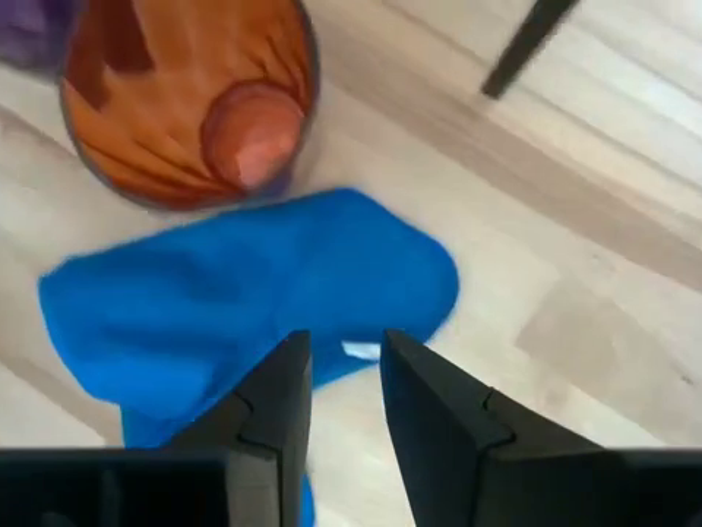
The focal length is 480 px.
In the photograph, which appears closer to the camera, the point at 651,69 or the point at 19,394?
the point at 651,69

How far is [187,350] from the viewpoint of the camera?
0.236 meters

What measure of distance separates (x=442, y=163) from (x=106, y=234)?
19.8 centimetres

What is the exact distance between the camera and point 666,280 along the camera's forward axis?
0.260 metres

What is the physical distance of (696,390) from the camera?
26.3 centimetres

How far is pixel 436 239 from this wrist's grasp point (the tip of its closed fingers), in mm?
162

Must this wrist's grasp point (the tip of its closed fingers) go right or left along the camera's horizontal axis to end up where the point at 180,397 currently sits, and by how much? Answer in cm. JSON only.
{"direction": "left", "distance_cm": 9.1}

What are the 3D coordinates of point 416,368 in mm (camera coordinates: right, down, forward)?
(11, 18, 83)

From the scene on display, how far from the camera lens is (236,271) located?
0.256m

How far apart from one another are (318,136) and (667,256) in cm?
19.4

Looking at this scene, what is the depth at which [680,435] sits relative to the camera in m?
0.265

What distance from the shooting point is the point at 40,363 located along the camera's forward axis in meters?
0.274

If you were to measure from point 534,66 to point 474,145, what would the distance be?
5.0 centimetres

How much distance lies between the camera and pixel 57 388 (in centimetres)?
27.5

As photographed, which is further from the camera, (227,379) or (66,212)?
(66,212)

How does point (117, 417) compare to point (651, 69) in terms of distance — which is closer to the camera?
point (651, 69)

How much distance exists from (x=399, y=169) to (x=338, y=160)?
0.034m

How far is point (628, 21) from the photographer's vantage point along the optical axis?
25.1cm

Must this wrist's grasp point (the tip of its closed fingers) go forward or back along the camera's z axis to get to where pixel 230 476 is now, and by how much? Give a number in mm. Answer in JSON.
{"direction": "back", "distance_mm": 71}

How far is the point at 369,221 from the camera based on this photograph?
25.9cm

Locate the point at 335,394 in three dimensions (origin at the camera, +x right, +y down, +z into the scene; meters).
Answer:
(-0.009, 0.075, 0.269)

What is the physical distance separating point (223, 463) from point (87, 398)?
0.290 m

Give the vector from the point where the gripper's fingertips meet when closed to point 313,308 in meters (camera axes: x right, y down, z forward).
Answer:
(-0.021, 0.006, 0.152)

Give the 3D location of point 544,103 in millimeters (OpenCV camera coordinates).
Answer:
(100, -83, 255)

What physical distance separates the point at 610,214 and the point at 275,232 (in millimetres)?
176
